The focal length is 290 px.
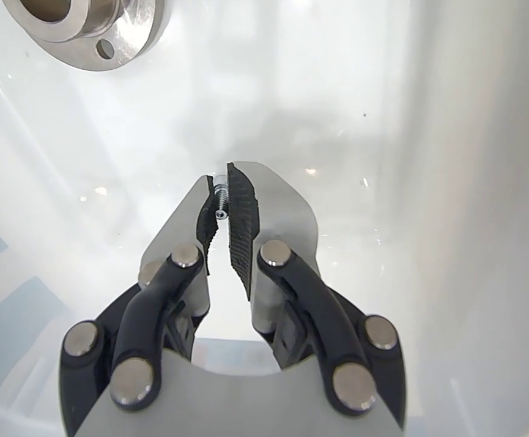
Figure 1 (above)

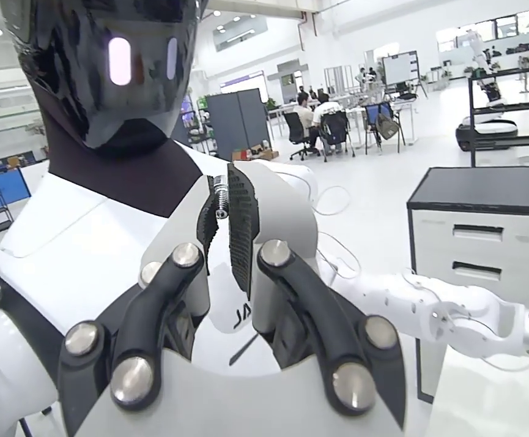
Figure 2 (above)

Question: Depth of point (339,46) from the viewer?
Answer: 634.6 cm

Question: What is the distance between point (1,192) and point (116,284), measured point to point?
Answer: 572.1 cm

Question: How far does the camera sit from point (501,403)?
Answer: 57.1 cm

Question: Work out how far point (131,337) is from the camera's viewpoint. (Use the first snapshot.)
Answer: 6.6 cm

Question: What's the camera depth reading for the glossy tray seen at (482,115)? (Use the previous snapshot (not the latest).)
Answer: 11.0 cm

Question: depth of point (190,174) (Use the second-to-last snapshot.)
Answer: 14.2 cm

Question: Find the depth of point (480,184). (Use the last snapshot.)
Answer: 92.1 cm

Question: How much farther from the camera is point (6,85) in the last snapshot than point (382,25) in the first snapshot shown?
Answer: 458.7 cm

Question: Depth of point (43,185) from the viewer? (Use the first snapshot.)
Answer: 15.6 cm

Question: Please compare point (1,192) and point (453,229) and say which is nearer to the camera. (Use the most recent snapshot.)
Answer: point (453,229)

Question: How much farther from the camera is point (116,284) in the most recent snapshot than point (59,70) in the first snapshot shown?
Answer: 12.5 cm

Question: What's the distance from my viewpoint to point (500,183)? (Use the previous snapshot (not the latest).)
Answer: 11.7 cm

